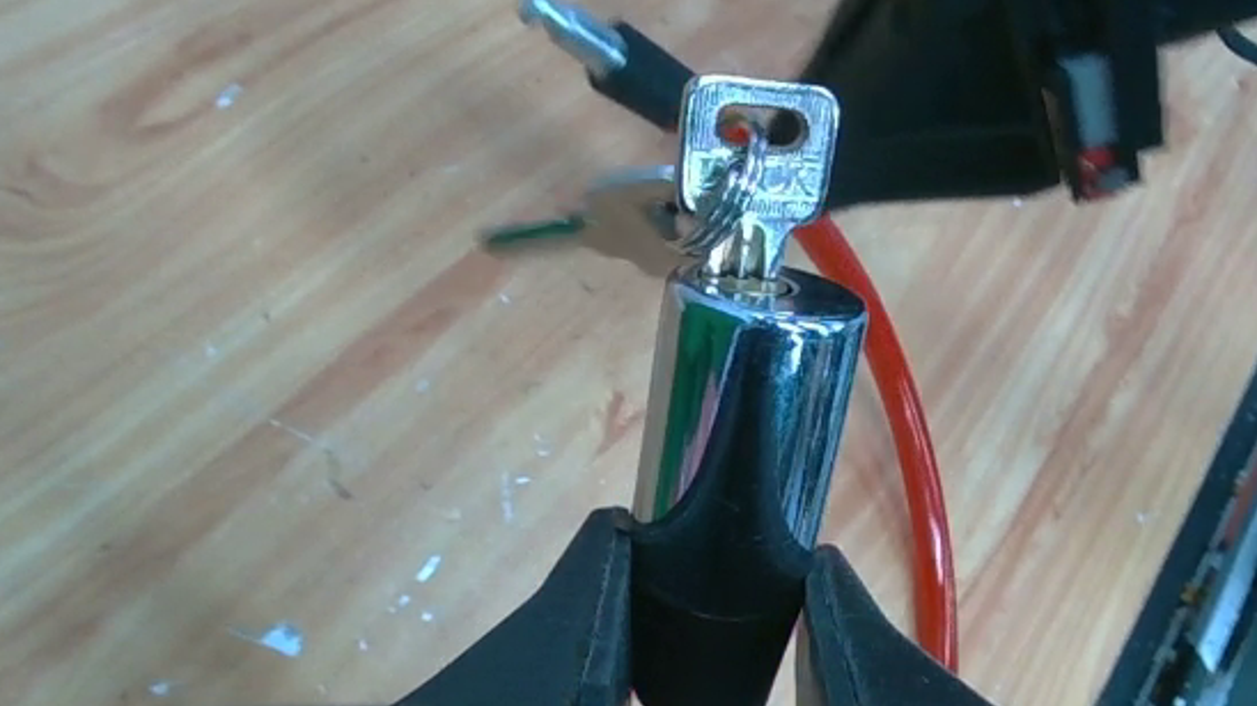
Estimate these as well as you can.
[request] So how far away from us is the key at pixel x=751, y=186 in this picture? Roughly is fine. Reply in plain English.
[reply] Approximately 11 centimeters.
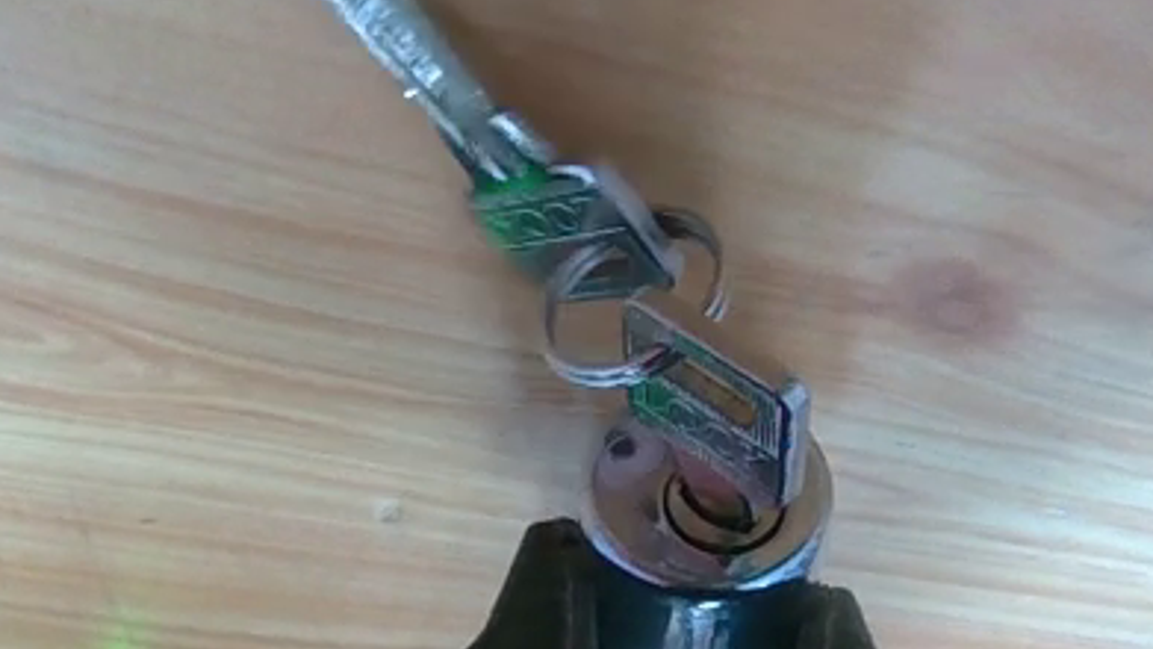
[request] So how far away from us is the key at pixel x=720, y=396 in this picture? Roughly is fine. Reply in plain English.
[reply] Approximately 12 centimeters.
